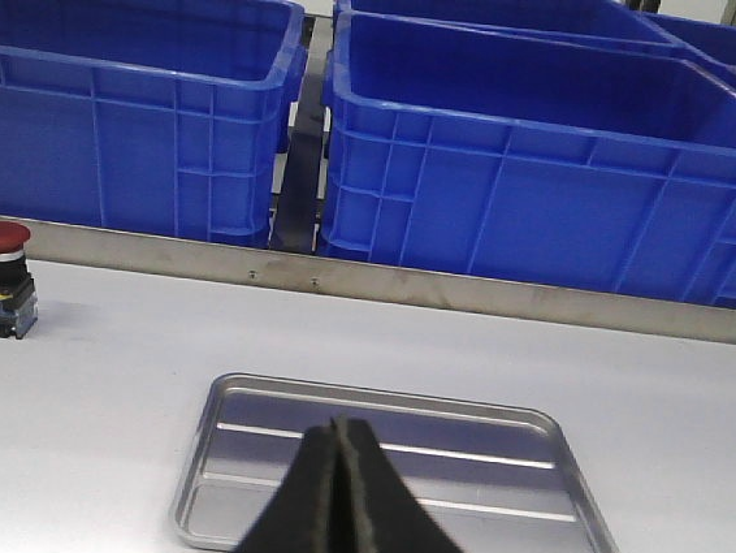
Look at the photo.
Prompt: How do I reposition the tool tip sideways and up or down so it's aimed at the tray seen at (493, 474) (mm)?
Response: right by 98, down by 169

Prompt: Still short of the tray seen at (493, 474) after the jaws advance 300 millimetres straight ahead? Yes or no?
Response: No.

